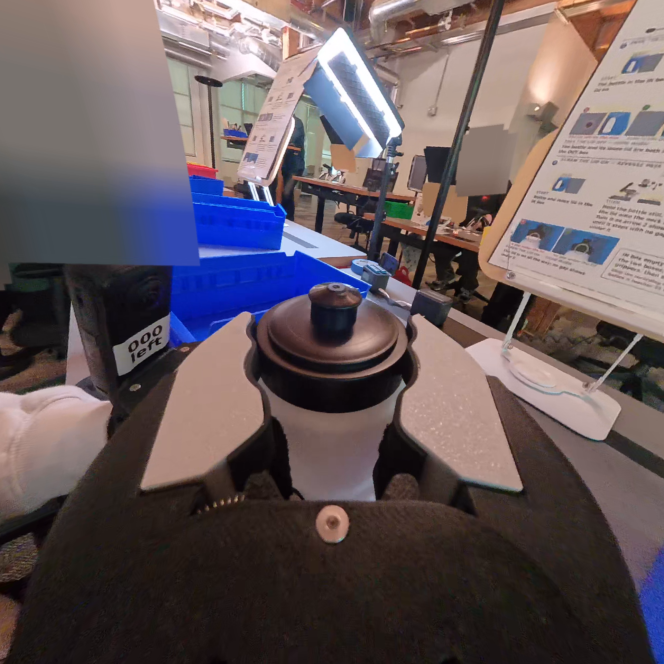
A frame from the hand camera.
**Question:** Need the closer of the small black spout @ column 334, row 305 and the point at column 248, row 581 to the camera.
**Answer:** The point at column 248, row 581 is in front.

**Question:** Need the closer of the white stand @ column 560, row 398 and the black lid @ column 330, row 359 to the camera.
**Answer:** The black lid is in front.

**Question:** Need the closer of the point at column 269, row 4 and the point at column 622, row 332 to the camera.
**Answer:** The point at column 622, row 332 is in front.

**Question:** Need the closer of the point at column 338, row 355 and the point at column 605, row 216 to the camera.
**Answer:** The point at column 338, row 355 is in front.

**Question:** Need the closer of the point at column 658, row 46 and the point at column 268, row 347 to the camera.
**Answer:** The point at column 268, row 347 is in front.

